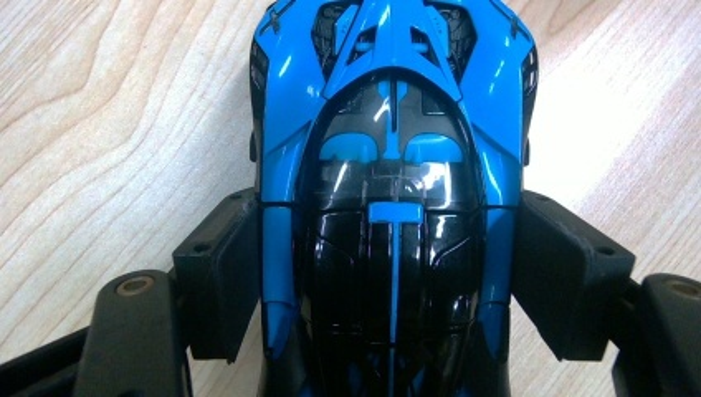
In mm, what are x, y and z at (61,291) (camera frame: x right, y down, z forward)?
(-101, 33, 125)

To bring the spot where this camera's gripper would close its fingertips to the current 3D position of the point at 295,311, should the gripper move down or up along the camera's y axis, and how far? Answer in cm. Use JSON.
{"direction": "down", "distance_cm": 1.8}

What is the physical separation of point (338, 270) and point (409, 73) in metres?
0.043

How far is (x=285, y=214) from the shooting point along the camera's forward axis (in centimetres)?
7.6

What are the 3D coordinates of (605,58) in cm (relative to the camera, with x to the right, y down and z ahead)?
(9.2, -5.0, 12.7)

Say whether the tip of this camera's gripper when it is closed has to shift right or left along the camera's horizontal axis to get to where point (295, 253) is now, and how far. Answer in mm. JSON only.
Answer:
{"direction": "left", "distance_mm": 22}

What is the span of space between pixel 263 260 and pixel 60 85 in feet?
0.365

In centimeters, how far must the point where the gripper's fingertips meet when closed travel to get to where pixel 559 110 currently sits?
7.6

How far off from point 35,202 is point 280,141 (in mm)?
110

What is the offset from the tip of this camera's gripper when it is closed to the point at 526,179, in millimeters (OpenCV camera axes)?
(52, -13, 13)

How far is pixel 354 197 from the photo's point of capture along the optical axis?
0.071m

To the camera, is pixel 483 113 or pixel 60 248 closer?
pixel 483 113

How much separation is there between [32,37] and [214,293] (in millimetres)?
133

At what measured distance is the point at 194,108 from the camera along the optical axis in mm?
127

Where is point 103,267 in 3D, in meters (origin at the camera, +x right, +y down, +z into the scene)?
(-0.086, 0.024, 0.125)

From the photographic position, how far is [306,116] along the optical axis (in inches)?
2.95

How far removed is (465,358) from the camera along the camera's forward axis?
0.075 metres

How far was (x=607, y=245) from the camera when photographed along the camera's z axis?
0.206ft

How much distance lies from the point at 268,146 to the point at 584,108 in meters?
0.115

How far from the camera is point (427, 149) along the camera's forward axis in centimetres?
7.3

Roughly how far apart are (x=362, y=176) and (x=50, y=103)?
126mm

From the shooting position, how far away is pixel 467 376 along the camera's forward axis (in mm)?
76

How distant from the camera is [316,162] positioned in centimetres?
7.4

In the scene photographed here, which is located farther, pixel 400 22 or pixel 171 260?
pixel 171 260

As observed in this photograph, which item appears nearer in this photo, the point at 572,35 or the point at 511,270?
the point at 511,270
